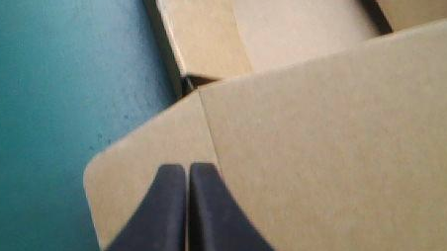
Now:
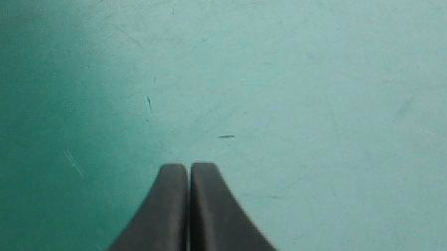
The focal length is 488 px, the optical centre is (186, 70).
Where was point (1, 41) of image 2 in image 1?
[15, 240]
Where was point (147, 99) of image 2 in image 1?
out of view
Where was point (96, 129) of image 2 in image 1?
out of view
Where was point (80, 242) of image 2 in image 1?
out of view
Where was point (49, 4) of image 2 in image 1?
[55, 205]
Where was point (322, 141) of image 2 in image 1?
out of view
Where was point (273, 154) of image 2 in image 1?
out of view
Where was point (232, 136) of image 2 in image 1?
out of view
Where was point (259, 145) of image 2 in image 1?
out of view
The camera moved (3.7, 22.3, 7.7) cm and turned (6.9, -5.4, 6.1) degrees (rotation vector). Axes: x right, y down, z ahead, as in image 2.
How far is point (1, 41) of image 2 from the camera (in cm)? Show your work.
Match in image 1: (15, 240)
Lens distortion: small
Corrected for the turn = (15, 240) rotated by (-6.9, 5.4, -6.1) degrees = (80, 319)
Disparity in y = 319 - 41 = 278 px
Pixels from centre = 319 - 70 = 249 px
Depth = (focal length × move down - pixels from centre × move ahead) / disparity = (488 × 22.3 - 249 × 7.7) / 278 = (10882.4 - 1917.3) / 278 = 8965.1 / 278 = 32.2 cm
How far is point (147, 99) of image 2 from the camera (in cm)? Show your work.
Match in image 1: out of view, so can't triangulate
Depth ≈ 29.1 cm
